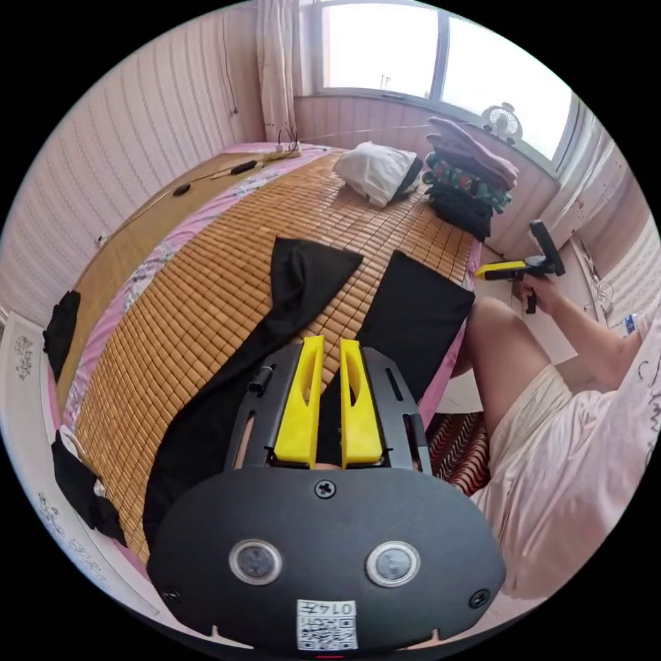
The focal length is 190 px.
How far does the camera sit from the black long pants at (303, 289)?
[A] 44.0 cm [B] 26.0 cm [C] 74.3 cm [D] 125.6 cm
A
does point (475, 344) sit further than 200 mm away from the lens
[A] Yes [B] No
A
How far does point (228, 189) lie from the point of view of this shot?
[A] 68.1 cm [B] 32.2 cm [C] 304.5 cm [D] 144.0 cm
A
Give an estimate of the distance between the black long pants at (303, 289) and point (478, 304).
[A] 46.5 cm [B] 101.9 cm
A
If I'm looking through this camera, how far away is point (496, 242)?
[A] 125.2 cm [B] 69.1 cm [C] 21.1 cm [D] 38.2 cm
A
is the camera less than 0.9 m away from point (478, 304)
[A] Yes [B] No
A
